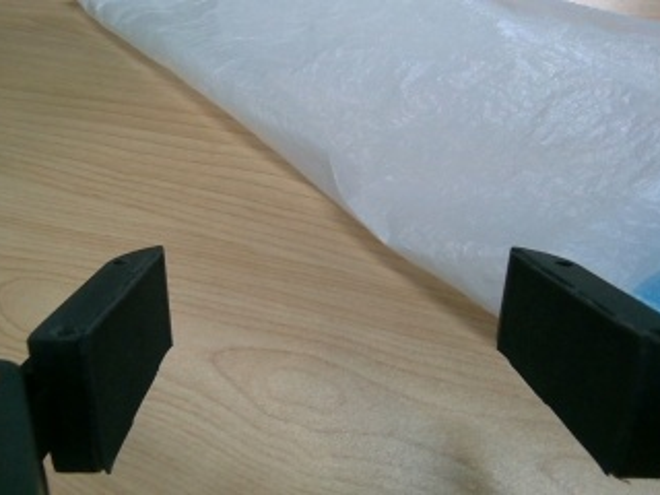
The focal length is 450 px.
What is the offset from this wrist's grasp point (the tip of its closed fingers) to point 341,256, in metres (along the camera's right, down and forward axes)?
(0.004, -0.003, 0.061)

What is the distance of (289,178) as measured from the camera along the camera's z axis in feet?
0.672

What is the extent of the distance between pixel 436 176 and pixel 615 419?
135 millimetres

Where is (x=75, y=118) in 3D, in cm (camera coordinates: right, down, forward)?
(-15.0, -7.6, 25.1)

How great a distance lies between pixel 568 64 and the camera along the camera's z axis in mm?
247

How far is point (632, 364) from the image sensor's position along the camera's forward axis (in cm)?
6.9

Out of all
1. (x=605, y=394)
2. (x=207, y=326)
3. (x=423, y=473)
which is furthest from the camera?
(x=207, y=326)

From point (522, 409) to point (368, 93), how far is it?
0.169 m

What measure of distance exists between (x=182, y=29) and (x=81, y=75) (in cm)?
7.5

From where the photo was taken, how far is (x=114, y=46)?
1.044 feet

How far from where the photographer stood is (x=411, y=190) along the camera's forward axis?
0.188 meters

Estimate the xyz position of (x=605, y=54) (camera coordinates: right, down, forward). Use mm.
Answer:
(147, -103, 251)

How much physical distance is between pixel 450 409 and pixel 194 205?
0.431ft

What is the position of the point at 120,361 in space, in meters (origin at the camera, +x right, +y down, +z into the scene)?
(-0.036, 0.020, 0.074)

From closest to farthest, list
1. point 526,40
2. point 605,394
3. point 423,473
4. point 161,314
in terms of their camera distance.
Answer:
point 605,394
point 161,314
point 423,473
point 526,40

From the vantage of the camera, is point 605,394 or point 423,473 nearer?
point 605,394

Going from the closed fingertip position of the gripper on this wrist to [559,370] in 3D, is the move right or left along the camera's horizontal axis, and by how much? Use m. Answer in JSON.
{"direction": "right", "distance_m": 0.042}

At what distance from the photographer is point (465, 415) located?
134mm

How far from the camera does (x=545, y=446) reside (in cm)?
12.9

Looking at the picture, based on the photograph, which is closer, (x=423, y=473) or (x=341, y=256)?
(x=423, y=473)

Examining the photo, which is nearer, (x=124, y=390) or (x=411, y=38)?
(x=124, y=390)

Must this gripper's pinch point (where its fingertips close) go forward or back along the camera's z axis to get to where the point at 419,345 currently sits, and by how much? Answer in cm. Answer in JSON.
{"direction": "forward", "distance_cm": 3.6}

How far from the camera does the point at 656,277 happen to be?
6.14 inches

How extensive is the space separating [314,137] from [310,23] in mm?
137

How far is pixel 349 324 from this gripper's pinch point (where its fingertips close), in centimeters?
4.6

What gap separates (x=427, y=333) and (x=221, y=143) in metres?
0.141

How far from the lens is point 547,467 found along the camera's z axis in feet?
0.411
